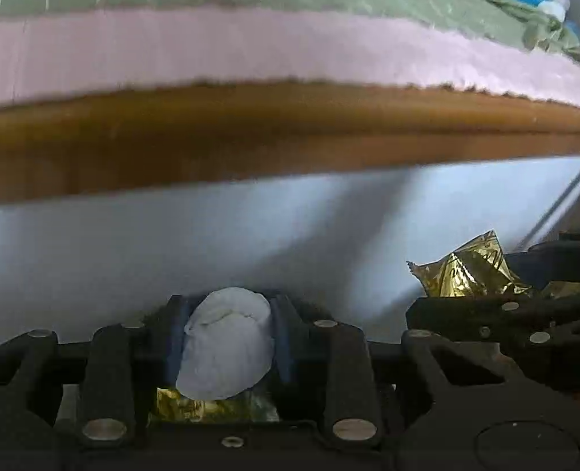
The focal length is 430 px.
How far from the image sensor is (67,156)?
0.173 m

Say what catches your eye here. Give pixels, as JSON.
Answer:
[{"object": "white crumpled tissue", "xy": [226, 346]}]

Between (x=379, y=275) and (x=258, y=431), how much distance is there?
438 mm

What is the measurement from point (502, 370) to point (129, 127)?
0.160 meters

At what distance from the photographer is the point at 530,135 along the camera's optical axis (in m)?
0.334

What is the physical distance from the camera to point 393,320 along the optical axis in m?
0.639

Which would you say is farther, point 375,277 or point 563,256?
point 375,277

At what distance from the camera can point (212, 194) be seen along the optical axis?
27.5cm

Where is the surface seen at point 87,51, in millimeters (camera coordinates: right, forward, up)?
(-90, 164, 83)

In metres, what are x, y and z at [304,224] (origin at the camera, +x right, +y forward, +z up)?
(0.012, 0.344, 0.009)

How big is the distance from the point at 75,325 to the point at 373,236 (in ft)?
0.937

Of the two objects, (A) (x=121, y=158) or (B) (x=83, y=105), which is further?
(A) (x=121, y=158)

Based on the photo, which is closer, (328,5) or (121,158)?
(121,158)

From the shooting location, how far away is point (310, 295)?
44.9 cm

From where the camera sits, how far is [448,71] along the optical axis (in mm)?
255

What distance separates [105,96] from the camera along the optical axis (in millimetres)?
155

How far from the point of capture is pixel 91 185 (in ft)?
0.654

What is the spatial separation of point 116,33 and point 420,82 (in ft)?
0.565
